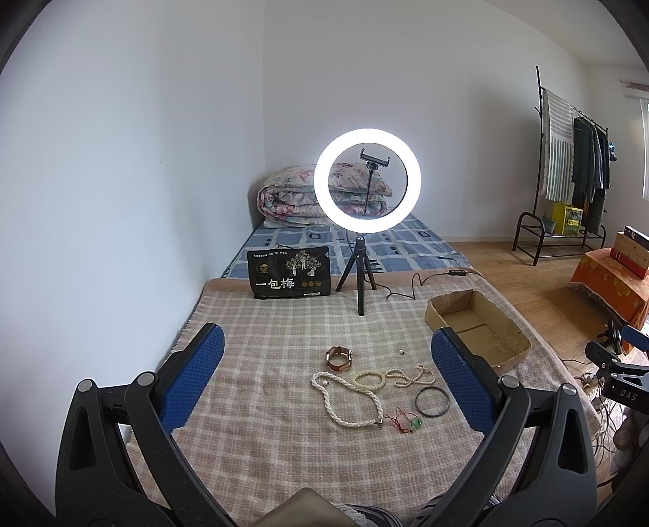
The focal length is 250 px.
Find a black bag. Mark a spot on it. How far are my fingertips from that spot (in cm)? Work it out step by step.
Where the fingertips would meet: at (324, 320), depth ≈ 13.1 cm
Black bag: at (278, 273), depth ≈ 70.1 cm
Forward = object depth - fingertip depth = 70.1 - 13.1 = 57.0 cm
Right of the fingertips ≈ -13.1 cm
Down from the fingertips ≈ 1.6 cm
Straight-line distance = √(forward² + right² + down²) = √(57.0² + (-13.1)² + 1.6²) = 58.5 cm
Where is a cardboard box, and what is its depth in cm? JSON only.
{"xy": [492, 335], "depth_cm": 50.4}
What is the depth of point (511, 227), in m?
1.912
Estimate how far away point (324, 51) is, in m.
1.352
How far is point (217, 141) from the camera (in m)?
0.826
